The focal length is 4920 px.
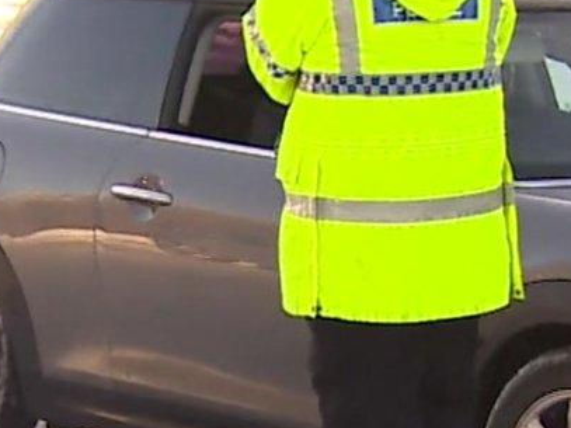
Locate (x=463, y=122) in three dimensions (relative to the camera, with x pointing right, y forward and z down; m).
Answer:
(0.34, 9.46, -0.18)

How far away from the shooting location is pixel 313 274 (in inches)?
370

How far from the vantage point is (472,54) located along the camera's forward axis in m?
9.50

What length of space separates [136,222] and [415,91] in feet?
11.4

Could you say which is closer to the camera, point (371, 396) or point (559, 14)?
point (371, 396)

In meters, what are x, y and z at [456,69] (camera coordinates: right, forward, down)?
(0.33, 9.45, -0.28)

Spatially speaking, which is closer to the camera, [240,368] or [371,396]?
[371,396]

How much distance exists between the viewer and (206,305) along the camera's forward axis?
12325 mm

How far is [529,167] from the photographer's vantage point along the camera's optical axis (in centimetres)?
1180

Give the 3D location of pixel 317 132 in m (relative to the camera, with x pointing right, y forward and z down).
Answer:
(0.06, 9.37, -0.16)

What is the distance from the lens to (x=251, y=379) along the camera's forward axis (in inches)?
478

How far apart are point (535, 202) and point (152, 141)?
1.84 meters

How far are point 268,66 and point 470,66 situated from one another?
0.40m

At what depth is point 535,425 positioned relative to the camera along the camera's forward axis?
437 inches

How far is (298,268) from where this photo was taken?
31.2 ft

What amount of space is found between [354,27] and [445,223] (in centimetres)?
43

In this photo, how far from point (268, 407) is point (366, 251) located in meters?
2.80

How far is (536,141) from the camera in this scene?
11953 millimetres

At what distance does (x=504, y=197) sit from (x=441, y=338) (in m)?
0.35

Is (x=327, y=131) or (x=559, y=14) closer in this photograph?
(x=327, y=131)

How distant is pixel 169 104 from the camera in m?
13.1
